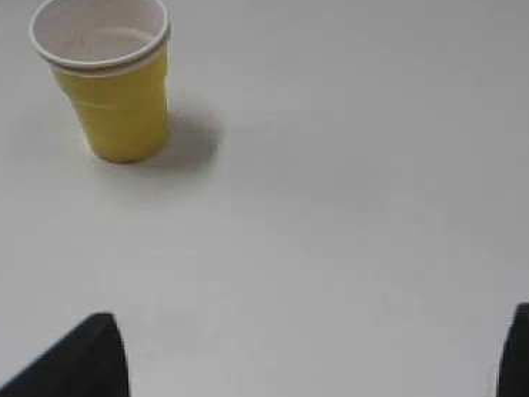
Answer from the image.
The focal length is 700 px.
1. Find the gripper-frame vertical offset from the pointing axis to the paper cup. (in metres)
up 0.004 m
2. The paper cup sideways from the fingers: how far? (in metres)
left 0.119 m
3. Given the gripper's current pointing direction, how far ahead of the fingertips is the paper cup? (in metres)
about 0.317 m
